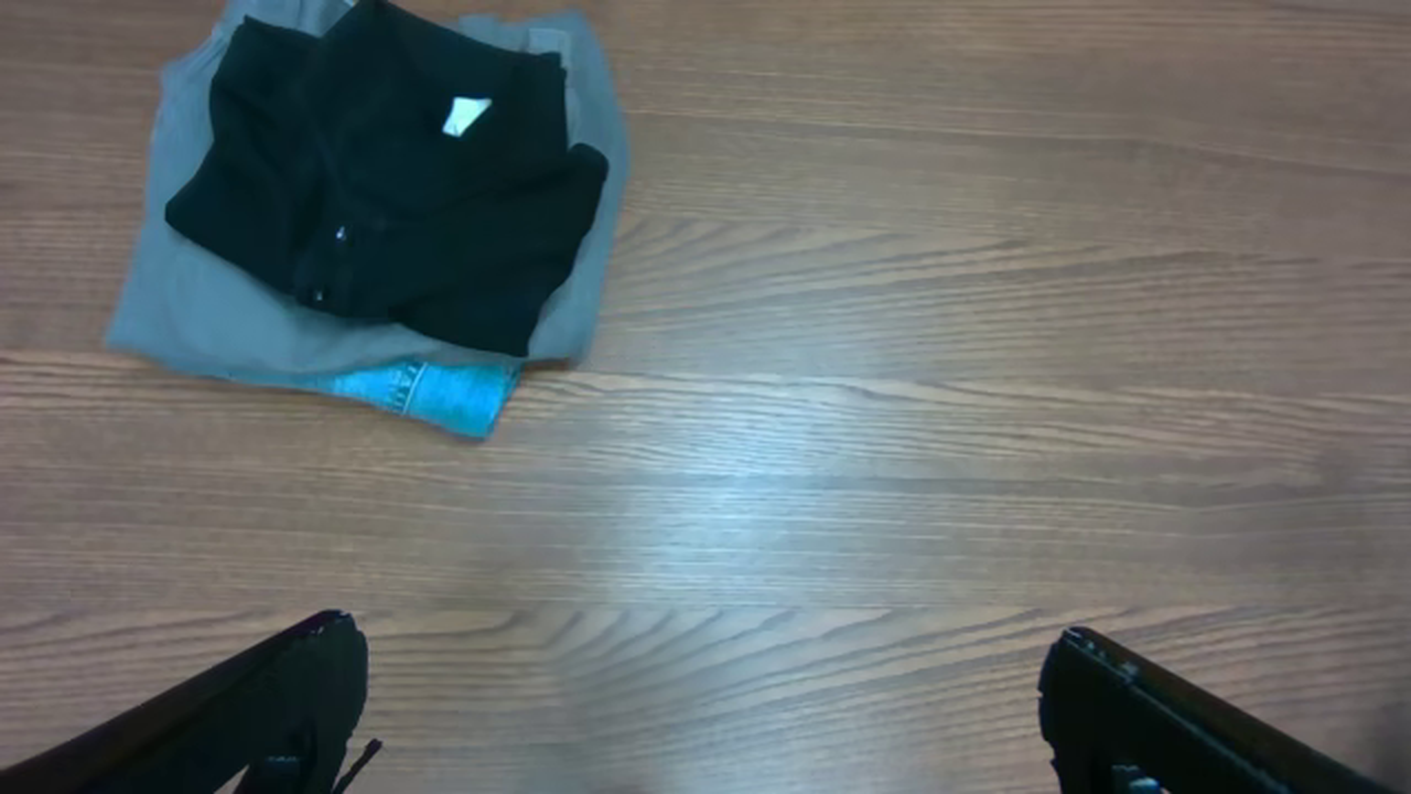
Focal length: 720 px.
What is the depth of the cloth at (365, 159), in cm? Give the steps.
Actual size ≈ 21.4 cm
Edges: (211, 112), (588, 228)
Apparent size = √((588 - 211)² + (228 - 112)²) = 394 px
Distance from the camera = focal length × actual size / apparent size = 720 × 21.4 / 394 = 39.1 cm
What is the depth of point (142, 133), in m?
0.509
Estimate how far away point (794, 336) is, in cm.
53.0
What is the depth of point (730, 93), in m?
0.573
